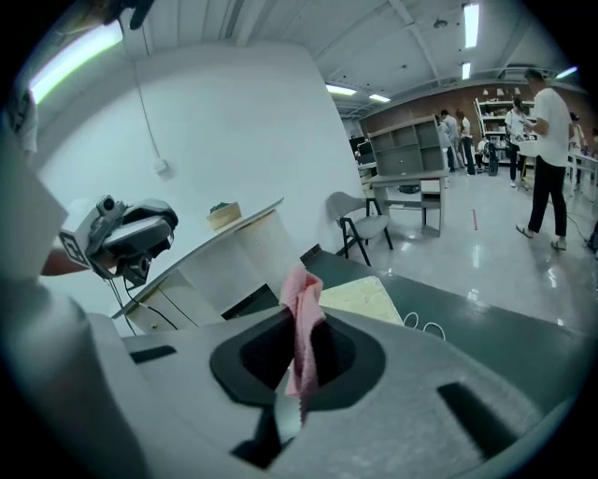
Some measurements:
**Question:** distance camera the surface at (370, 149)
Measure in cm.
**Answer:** About 313.2 centimetres.

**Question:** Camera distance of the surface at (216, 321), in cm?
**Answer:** I'd estimate 70.4 centimetres.

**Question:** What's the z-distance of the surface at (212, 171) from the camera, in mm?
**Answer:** I'd say 908 millimetres.

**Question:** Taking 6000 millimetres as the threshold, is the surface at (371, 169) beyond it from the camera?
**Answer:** No

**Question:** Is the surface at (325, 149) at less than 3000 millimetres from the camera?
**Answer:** Yes

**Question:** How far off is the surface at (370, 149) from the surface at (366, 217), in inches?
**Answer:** Best guess: 111.8 inches.

